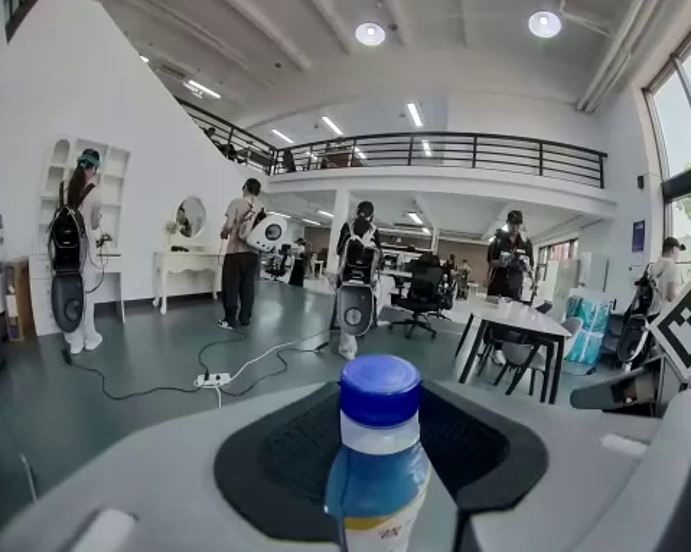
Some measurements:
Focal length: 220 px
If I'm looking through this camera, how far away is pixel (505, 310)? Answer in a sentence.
In camera coordinates, pixel (505, 310) has a depth of 1.38 m.
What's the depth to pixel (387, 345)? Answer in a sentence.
From the lens, pixel (387, 345) is about 2.41 m away.
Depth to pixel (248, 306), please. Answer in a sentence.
The distance between the lens and pixel (248, 306) is 2.46 m.
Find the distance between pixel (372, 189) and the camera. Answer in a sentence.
The depth of pixel (372, 189) is 4.27 m.
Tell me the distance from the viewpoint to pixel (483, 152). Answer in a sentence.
The estimated depth of pixel (483, 152) from the camera is 3.37 m.
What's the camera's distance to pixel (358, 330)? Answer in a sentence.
From where the picture was taken, pixel (358, 330) is about 1.92 m away.
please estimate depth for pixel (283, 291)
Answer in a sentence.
Along the camera's viewing axis, pixel (283, 291) is 4.71 m out.
